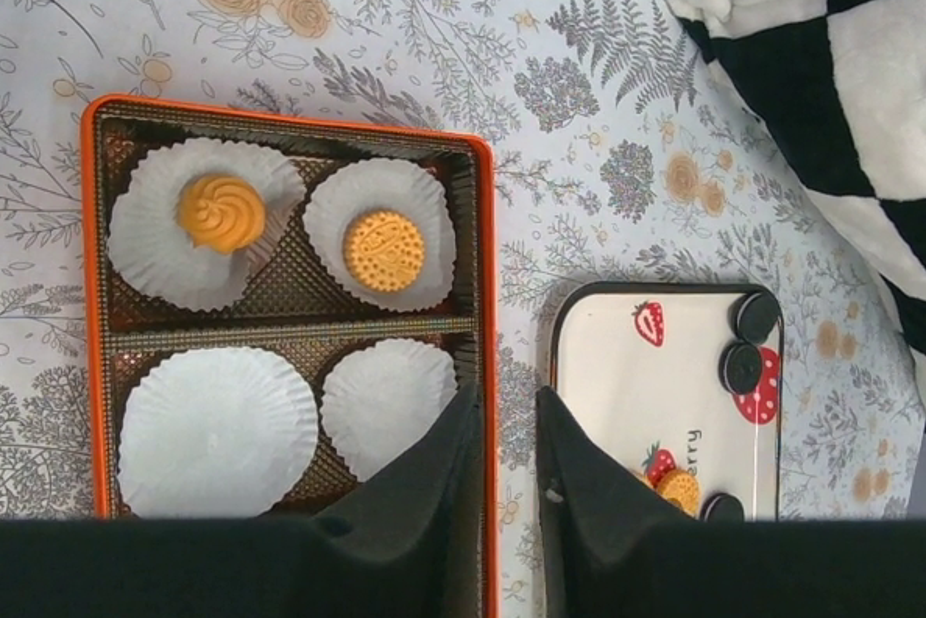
Consider two statements: the swirl is to the right of the round biscuit, and the swirl is to the left of the round biscuit. Which statement holds, the first claim or the second claim?
The second claim
Would a gripper starting at the right edge of the image have less or more risk of hitting the swirl than one at the left edge?
Less
In the camera view, which side of the round biscuit, left or right, faces away from the gripper?
Left
